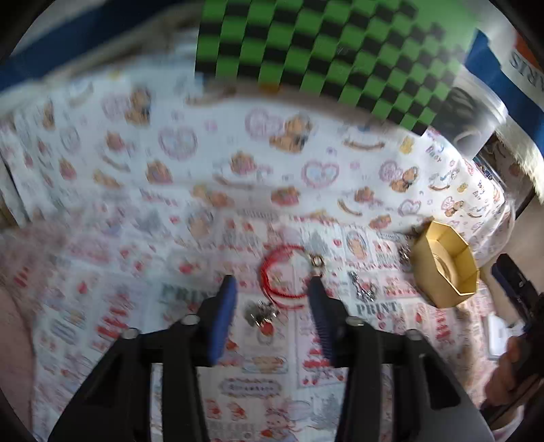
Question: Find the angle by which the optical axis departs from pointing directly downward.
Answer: 42 deg

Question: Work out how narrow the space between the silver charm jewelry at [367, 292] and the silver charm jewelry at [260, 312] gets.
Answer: 8.4 centimetres

